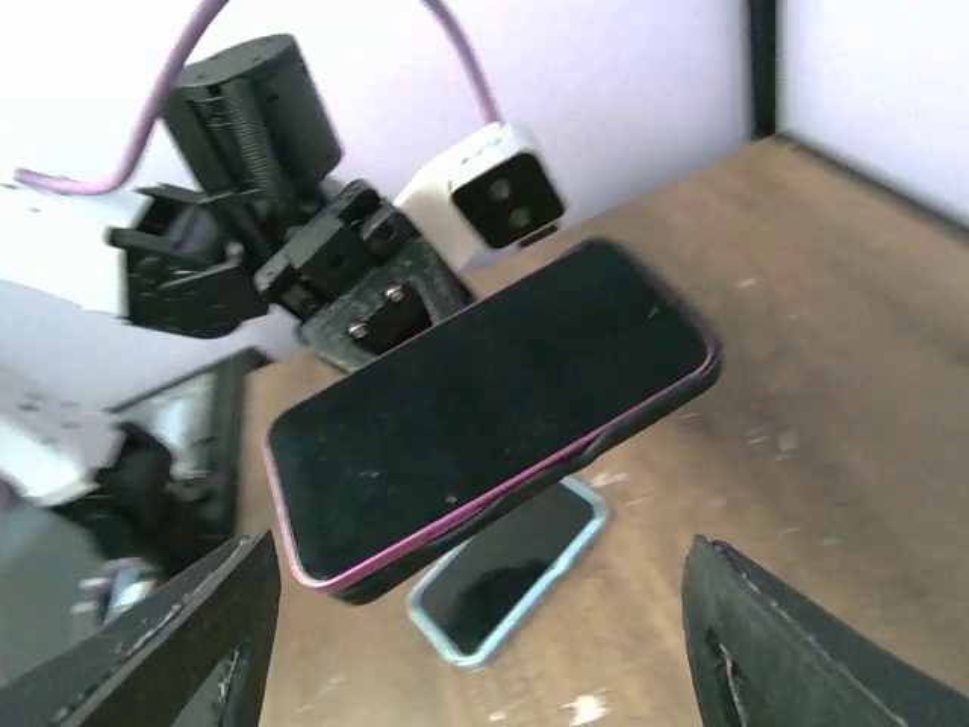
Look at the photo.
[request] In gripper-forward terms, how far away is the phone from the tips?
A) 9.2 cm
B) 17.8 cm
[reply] A) 9.2 cm
